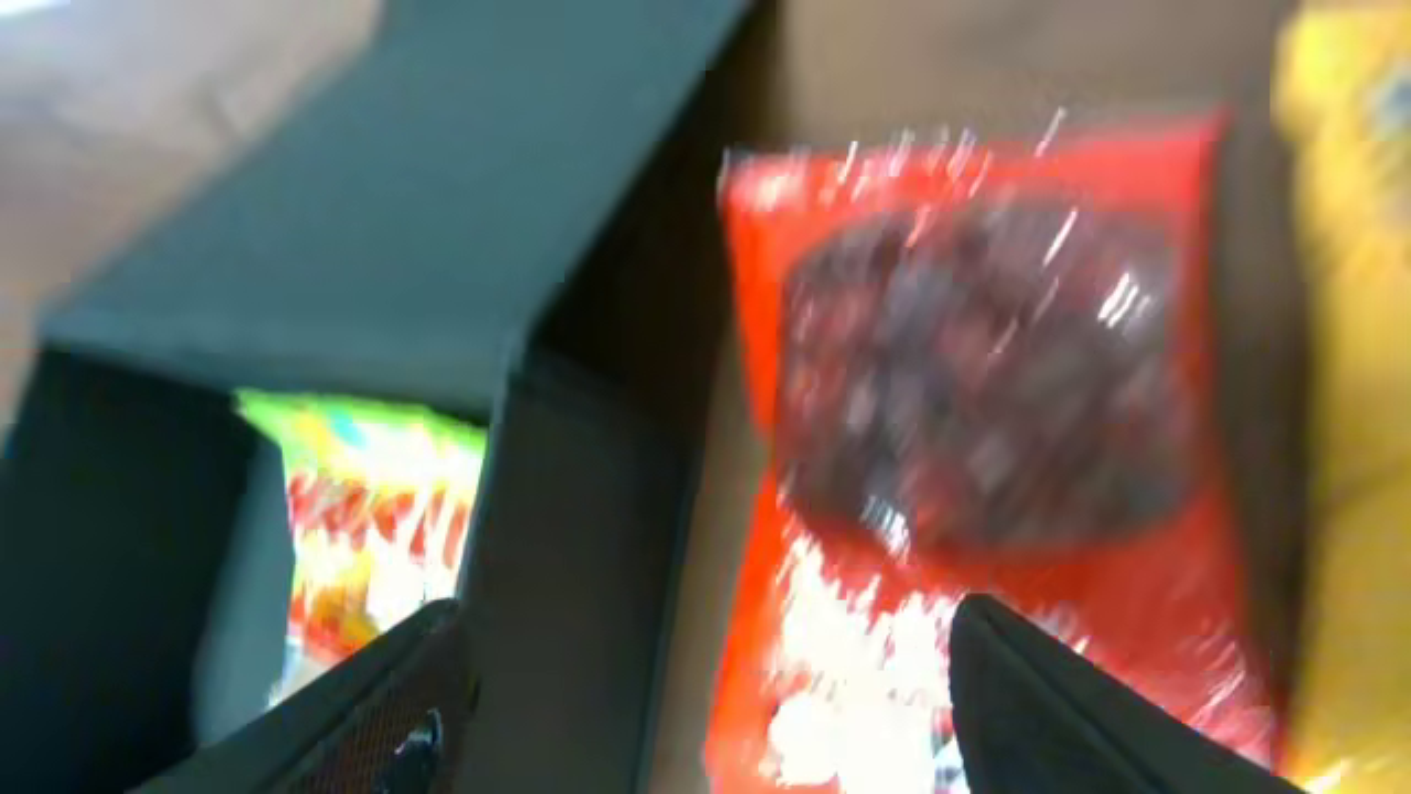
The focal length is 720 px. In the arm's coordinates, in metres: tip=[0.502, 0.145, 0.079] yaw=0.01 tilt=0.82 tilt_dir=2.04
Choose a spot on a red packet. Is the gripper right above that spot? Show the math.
Red packet: pixel (993, 398)
Going straight down, the gripper lands at: (827, 637)
Error right in the picture ≈ 0.037 m
Error up in the picture ≈ 0.047 m
Picture right, in the arm's axes = (cos(yaw), sin(yaw)) = (cos(0.01), sin(0.01)) = (1.000, 0.010)
Picture up, in the arm's axes = (-sin(yaw), cos(yaw)) = (-0.010, 1.000)
Move = error right · picture right + error up · picture up = 0.037 · (1.000, 0.010) + 0.047 · (-0.010, 1.000) = (0.037, 0.047) m
New position = tip + move = (0.502, 0.145) + (0.037, 0.047) = (0.539, 0.192) m
Length of the move = √(0.037² + 0.047²) = 0.060 m
Lined up (within 0.02 m)? 0.060 ≥ 0.02, so no
